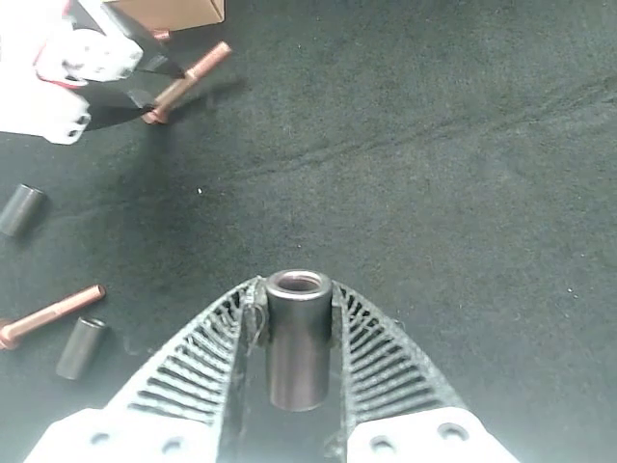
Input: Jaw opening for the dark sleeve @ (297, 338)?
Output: 2 cm
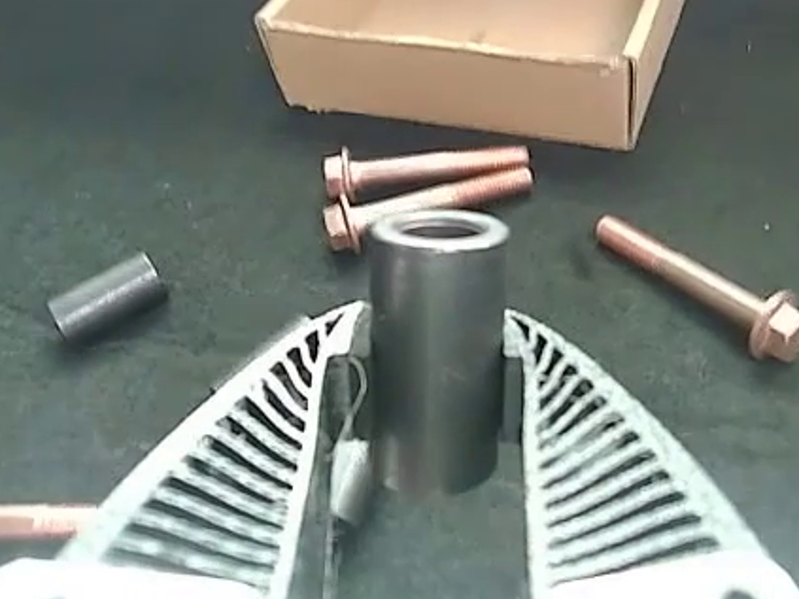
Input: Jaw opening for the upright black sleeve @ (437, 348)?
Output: 2 cm
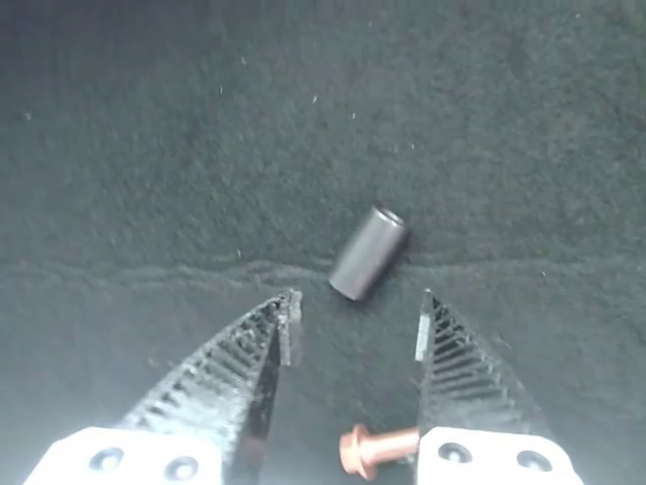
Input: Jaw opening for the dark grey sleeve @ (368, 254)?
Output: 2 cm
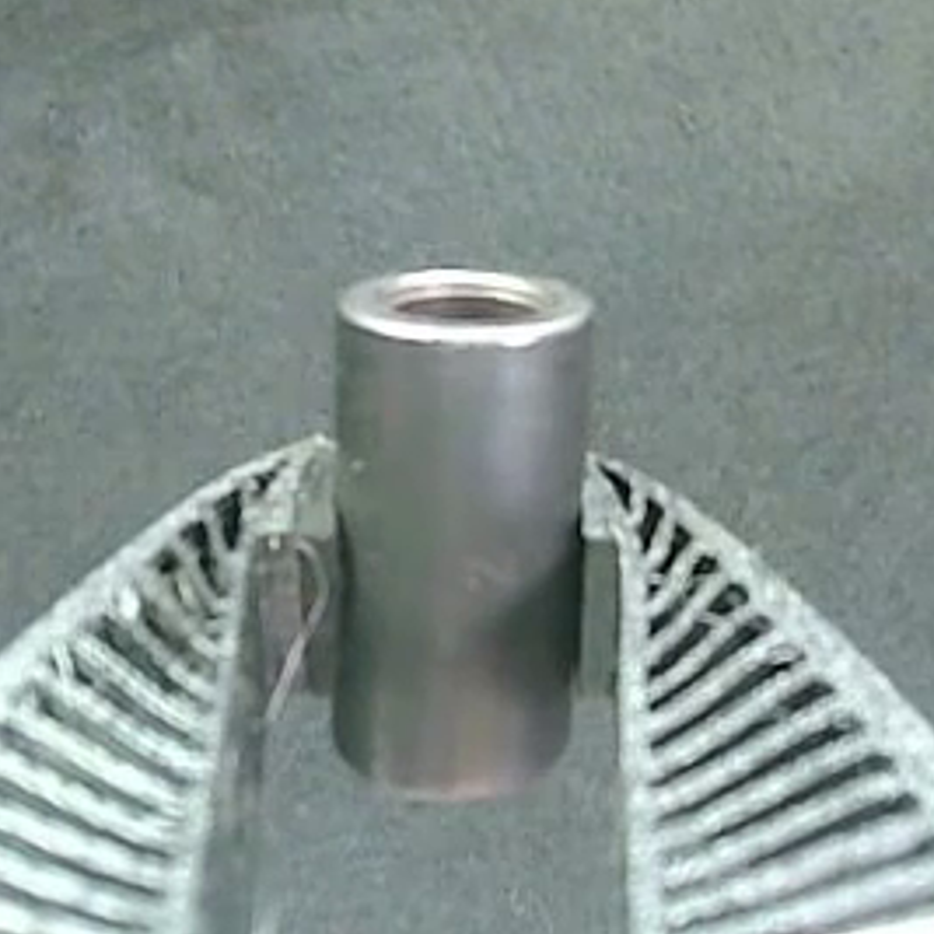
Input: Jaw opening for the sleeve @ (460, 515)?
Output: 2 cm
